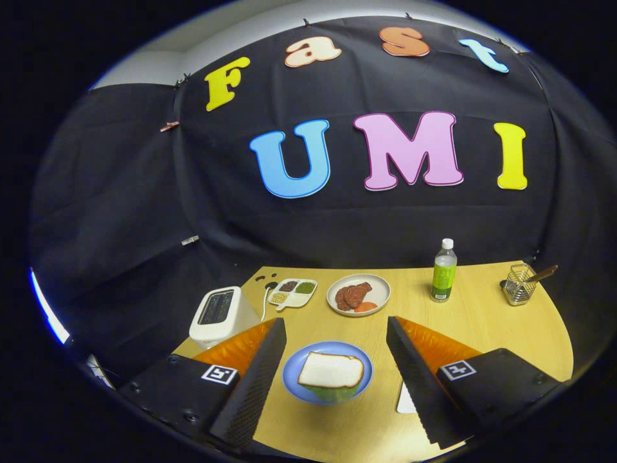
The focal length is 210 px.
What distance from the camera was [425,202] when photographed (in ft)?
2.089

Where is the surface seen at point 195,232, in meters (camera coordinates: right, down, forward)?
(-0.635, 0.000, 1.064)

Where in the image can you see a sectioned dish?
(292, 292)

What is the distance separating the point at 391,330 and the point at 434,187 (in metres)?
0.654

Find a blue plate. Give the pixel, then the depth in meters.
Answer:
(292, 373), 0.364 meters

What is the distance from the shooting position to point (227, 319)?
406 millimetres

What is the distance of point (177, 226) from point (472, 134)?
138.8 centimetres

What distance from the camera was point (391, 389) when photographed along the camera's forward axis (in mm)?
281

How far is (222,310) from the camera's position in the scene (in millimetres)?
452

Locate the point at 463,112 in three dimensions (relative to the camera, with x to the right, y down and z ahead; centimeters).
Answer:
(49.7, -47.8, 45.2)

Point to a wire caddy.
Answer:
(519, 284)

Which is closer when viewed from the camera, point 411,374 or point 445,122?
point 411,374

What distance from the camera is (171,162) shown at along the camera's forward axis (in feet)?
3.057

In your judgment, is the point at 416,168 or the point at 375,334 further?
the point at 416,168

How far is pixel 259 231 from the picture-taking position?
3.142 ft

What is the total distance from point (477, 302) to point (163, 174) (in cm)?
147.5

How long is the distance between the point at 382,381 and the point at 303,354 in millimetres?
196

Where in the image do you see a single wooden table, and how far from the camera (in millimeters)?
[486,321], 347 millimeters

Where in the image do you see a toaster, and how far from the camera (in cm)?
(219,316), 43.0 cm

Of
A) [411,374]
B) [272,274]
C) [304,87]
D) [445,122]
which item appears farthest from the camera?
[272,274]

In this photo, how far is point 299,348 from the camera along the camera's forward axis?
467mm

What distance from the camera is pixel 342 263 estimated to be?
0.861 metres

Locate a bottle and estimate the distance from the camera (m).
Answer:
[445, 271], 0.447 m
